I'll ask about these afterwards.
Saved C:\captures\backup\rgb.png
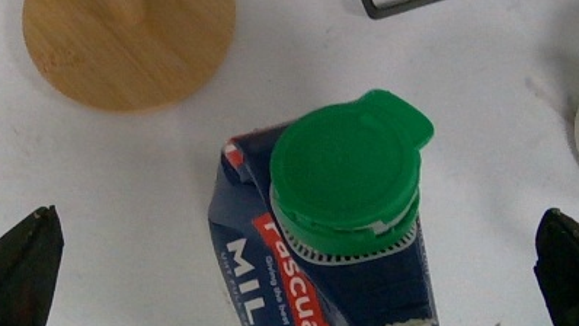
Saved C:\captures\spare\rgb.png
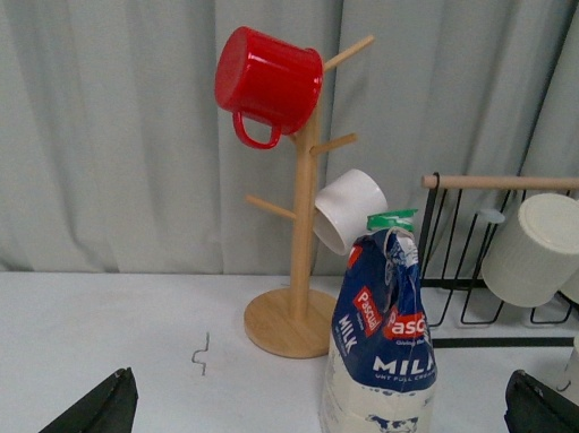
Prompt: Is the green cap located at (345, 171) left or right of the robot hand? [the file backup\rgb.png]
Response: right

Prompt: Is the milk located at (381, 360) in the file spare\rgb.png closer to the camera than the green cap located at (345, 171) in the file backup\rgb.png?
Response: no

